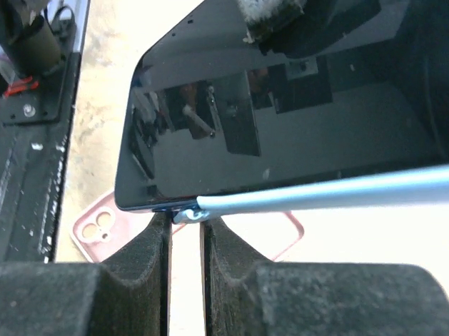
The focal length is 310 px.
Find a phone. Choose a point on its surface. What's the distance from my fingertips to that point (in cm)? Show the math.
Where the fingertips would meet: at (187, 208), depth ≈ 15.0 cm
Phone: at (347, 117), depth ≈ 6.4 cm
Forward = object depth − fingertip depth = 6.4 − 15.0 = -8.6 cm
Right of the fingertips ≈ 3.4 cm
Down from the fingertips ≈ -2.7 cm
Total distance = √(forward² + right² + down²) = √((-8.6)² + 3.4² + (-2.7)²) = 9.6 cm
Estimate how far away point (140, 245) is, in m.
0.091
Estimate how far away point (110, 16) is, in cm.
48.8
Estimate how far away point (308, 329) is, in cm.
3.0
